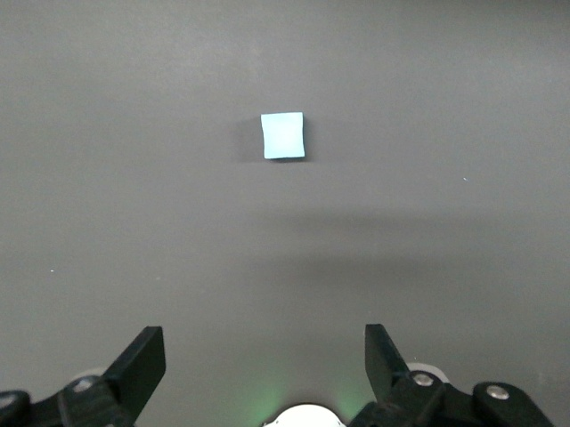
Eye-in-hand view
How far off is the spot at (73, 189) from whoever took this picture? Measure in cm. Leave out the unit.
56.2
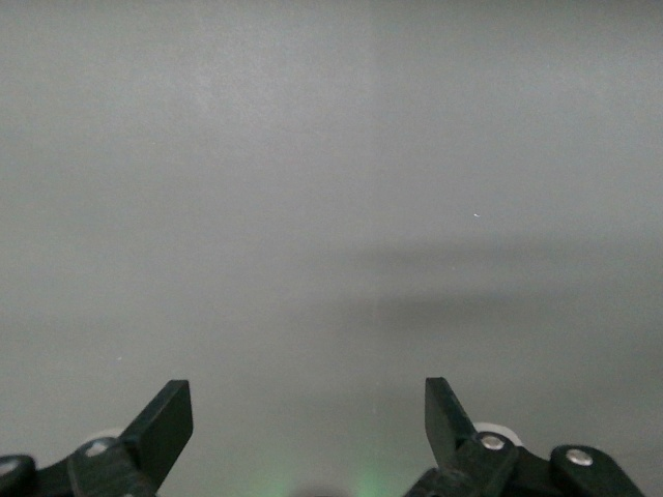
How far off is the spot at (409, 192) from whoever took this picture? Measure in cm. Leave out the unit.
52.9
